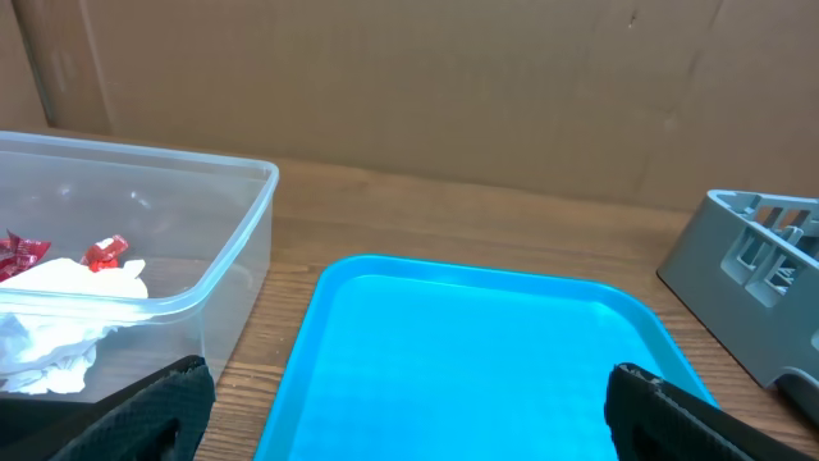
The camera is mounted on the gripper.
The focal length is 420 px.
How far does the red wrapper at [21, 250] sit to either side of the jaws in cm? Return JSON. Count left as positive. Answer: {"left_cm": 29.7}
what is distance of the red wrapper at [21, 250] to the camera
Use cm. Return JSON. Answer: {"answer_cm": 31.4}
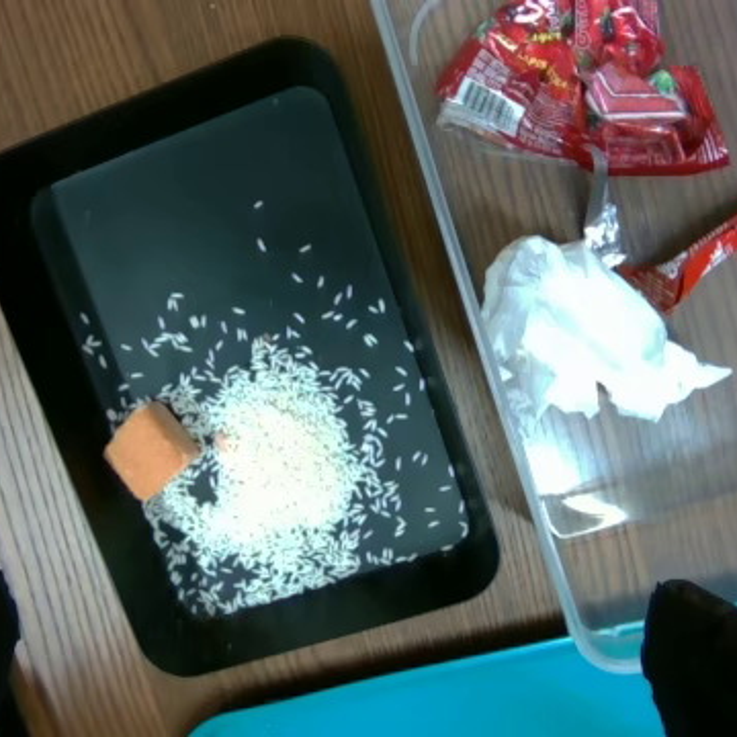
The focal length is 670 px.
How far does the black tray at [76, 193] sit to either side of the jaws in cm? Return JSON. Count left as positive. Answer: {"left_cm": 13.0}
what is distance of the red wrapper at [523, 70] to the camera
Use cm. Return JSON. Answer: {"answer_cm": 29.8}
